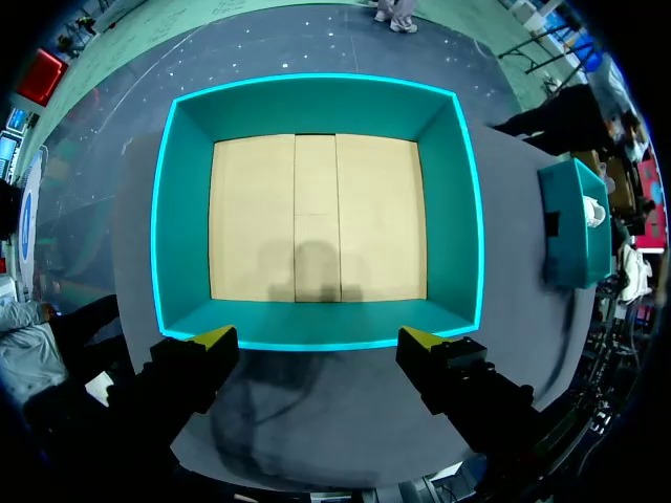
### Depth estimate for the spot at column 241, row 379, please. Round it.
It's 33 centimeters away.

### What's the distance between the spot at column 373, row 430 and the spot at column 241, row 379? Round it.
That's roughly 29 centimeters.

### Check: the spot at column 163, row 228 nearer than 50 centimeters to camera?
yes

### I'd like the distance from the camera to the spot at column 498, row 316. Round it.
I'd say 35 centimeters.

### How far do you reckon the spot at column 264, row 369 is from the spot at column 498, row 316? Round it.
About 48 centimeters, straight-line.

